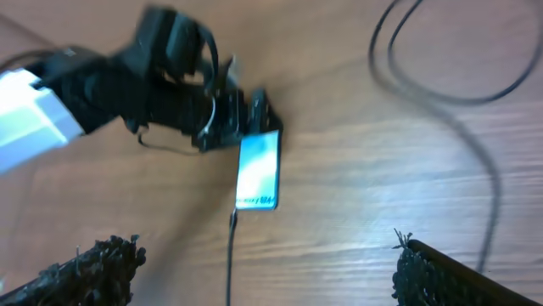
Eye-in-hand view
[INFO] the phone lateral side: left
[INFO] the phone depth estimate: 0.438 m
